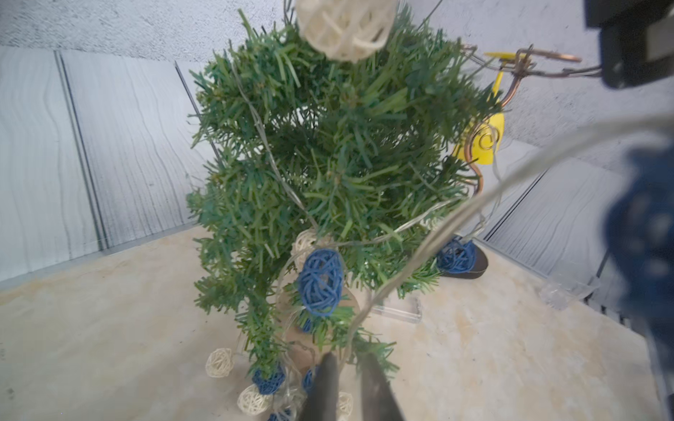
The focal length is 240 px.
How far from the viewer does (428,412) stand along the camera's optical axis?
26.7 centimetres

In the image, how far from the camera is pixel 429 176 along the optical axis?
135 mm

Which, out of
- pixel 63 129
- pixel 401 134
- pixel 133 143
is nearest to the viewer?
pixel 401 134

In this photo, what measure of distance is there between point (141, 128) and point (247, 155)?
349mm

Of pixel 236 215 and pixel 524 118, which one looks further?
pixel 524 118

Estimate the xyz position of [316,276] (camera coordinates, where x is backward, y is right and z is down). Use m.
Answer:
(-0.123, -0.010, 0.032)

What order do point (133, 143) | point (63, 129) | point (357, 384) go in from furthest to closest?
point (133, 143) → point (63, 129) → point (357, 384)

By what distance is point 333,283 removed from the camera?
0.404 feet

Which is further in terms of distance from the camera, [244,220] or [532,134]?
[532,134]

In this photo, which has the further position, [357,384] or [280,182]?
[357,384]

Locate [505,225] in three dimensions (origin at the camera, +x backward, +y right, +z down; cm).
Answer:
(-60.8, 43.2, 3.6)

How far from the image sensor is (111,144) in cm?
36.1

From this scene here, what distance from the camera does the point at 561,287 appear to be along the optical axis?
461 mm

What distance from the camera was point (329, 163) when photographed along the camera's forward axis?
0.406 ft

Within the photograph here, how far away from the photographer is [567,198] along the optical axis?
1.691ft

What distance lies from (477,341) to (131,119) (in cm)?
60.2

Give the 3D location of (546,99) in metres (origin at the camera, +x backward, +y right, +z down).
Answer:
(-0.500, 0.431, -0.214)

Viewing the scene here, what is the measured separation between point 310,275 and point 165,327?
290mm

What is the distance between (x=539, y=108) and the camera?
0.51 meters

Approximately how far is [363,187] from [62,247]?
48.1 cm

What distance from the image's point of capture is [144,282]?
347mm

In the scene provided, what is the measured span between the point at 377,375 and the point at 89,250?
1.651ft

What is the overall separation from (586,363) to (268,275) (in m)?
0.51
